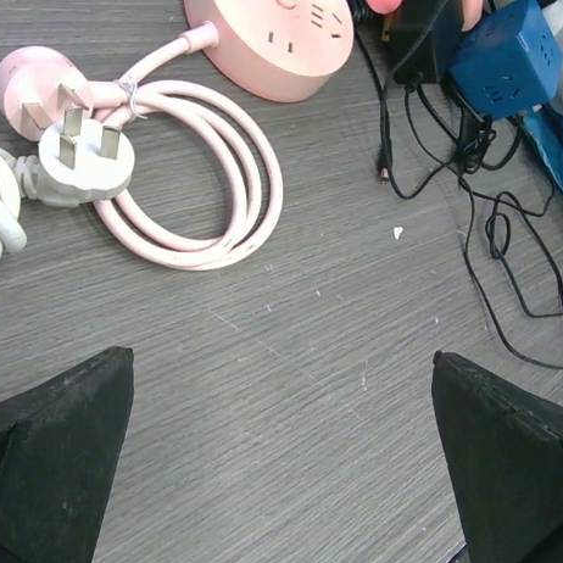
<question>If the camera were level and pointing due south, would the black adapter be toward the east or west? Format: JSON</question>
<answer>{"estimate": "west"}</answer>
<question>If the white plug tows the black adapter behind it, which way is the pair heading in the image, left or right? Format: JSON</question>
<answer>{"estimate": "left"}</answer>
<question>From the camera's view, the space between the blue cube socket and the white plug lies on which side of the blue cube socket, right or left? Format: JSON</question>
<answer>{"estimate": "left"}</answer>
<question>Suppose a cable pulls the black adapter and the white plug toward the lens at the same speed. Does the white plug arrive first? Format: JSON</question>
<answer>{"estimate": "yes"}</answer>
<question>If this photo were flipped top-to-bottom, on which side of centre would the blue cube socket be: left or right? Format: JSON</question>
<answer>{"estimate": "right"}</answer>
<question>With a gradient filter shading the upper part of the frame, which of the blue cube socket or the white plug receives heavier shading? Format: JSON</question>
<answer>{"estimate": "the blue cube socket"}</answer>
